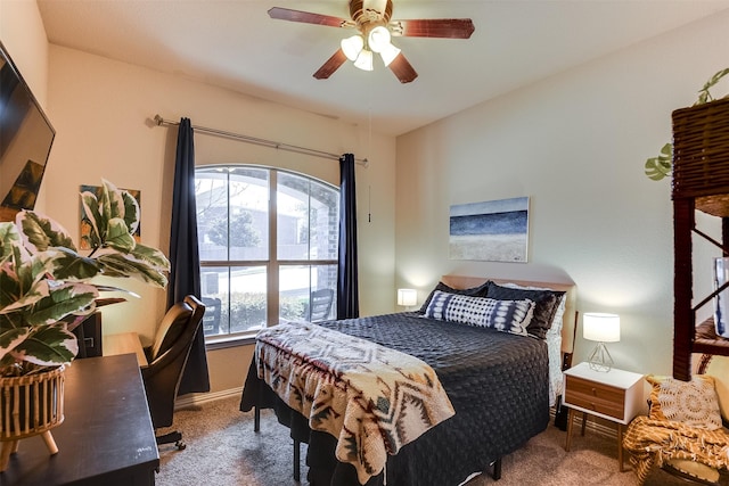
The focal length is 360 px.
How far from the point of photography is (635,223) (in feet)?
8.68

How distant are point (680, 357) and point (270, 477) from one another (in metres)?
2.25

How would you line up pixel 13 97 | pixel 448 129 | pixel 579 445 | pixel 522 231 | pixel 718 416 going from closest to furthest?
pixel 13 97 < pixel 718 416 < pixel 579 445 < pixel 522 231 < pixel 448 129

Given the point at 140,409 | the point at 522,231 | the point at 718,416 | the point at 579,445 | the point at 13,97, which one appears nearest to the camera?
the point at 140,409

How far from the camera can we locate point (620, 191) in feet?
8.96

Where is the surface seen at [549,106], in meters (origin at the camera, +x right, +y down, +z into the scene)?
(1.62, -1.19, 3.17)

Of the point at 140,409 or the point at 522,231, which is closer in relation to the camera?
the point at 140,409

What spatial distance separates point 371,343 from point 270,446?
1.05 meters

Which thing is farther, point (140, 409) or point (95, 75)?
point (95, 75)

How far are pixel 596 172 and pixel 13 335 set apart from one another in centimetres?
340

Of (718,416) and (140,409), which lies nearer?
(140,409)

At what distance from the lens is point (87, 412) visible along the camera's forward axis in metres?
1.09

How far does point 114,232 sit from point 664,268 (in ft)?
10.2

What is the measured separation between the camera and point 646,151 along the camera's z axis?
2602 millimetres

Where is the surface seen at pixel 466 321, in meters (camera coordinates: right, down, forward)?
(0.85, 0.65, 3.01)

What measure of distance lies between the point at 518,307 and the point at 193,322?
2.31 metres

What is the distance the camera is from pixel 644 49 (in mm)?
2629

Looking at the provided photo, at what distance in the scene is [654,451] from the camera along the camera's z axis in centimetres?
193

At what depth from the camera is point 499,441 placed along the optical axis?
2148 millimetres

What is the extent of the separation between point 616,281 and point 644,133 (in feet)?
3.58

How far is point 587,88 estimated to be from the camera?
115 inches

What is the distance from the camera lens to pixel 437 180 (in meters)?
4.18

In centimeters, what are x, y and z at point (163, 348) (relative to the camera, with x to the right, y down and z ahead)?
(-130, 69, 236)
